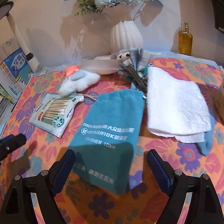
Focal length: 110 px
Prompt: From the camera, how far is the spot at [65, 208]?
Response: 8.4 cm.

Prompt: How far away does the spot at [153, 96] sit from the point where this was shot?
Response: 12.3 cm.

Prompt: Work out whether the spot at [173, 103] or the spot at [165, 195] is the more distant one.
Response: The spot at [173, 103].

Prompt: Give me the range from the camera to the spot at [180, 158].
Response: 10.0 cm.

Prompt: Depth reading at the spot at [146, 158]?
Response: 11.2 cm.

Prompt: Estimate how far from the lens the spot at [137, 49] is.
Response: 14.4 cm.

Prompt: What's the as-the-crow-flies distance from the spot at [65, 208] to the spot at [137, 49]?
Response: 25.0 cm.

Prompt: The spot at [153, 96] and the spot at [146, 158]: distance?
Response: 7.4 cm.

